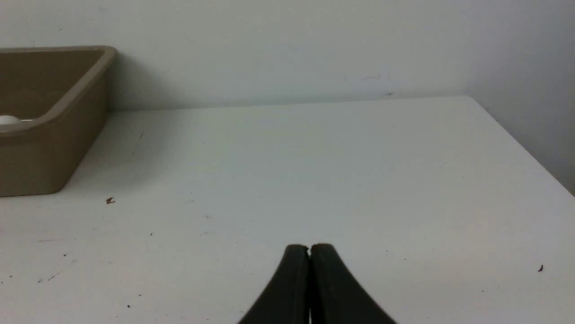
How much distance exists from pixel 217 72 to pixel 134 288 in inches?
13.09

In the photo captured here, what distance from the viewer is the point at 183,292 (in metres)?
0.309

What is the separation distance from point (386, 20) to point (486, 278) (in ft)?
1.166

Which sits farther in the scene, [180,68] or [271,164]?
[180,68]

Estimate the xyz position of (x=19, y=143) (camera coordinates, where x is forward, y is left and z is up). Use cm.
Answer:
(35.8, 24.2, 2.2)

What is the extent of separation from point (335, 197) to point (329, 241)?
62mm

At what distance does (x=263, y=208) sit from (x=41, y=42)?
0.377m

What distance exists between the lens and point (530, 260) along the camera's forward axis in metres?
0.329

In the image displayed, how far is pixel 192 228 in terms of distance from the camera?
36.8 cm

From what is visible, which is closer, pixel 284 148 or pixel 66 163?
pixel 66 163

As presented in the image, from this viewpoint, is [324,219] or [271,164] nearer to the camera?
[324,219]

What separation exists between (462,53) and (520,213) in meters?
0.276

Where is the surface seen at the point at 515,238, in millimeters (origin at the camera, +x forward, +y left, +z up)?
(350, -188, -59)

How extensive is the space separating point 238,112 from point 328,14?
0.175m

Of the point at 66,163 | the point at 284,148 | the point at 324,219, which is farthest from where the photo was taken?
the point at 284,148

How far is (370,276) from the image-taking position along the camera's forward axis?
0.319 m

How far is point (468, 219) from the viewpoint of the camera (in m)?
0.371

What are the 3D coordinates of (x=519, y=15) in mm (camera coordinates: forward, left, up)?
(541, -295, 204)

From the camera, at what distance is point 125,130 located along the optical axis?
52.7 cm

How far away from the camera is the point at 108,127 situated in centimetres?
53.5

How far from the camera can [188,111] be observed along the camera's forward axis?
568mm

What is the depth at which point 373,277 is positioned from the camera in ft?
1.042

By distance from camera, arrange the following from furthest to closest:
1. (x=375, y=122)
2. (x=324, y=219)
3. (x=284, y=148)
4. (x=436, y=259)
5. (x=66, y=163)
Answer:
(x=375, y=122) → (x=284, y=148) → (x=66, y=163) → (x=324, y=219) → (x=436, y=259)
